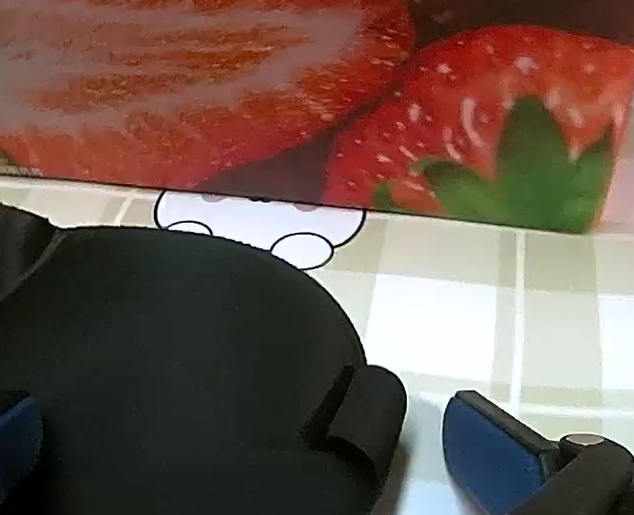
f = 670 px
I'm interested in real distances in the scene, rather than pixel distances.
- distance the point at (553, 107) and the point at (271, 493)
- Around 0.117 m
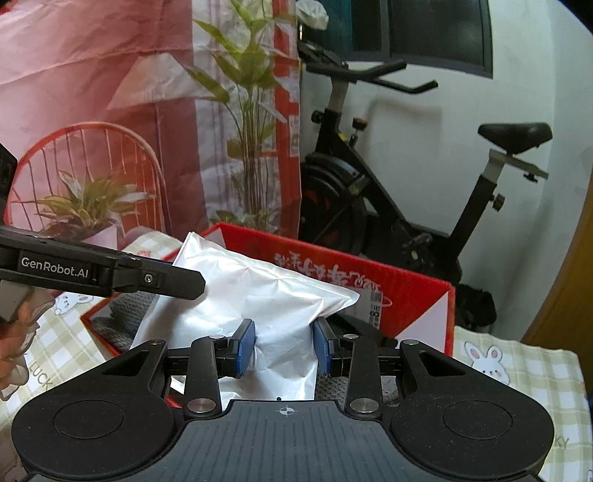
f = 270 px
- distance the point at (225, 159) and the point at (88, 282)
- Around 0.694 m
